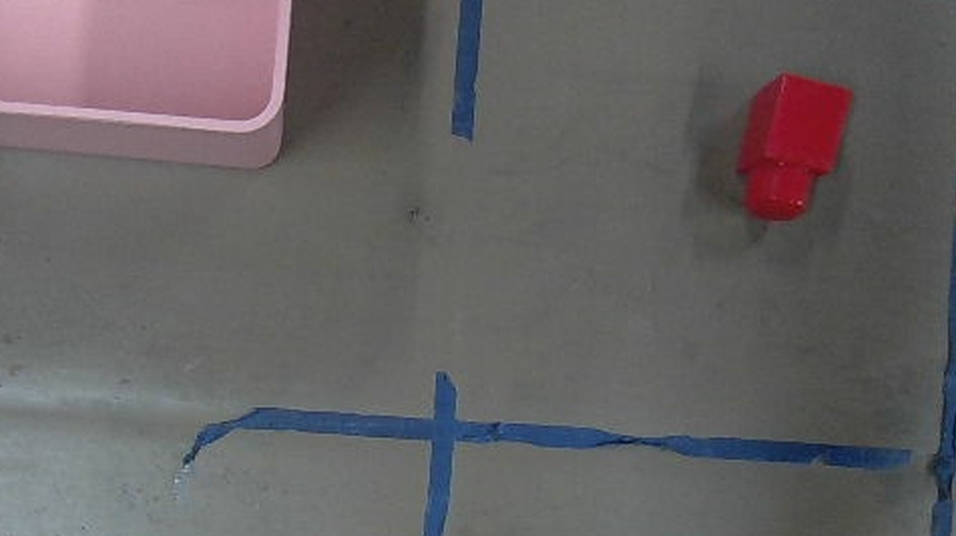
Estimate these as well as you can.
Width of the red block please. 3.7 centimeters
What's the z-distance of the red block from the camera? 39.8 centimeters
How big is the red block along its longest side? 6.0 centimeters
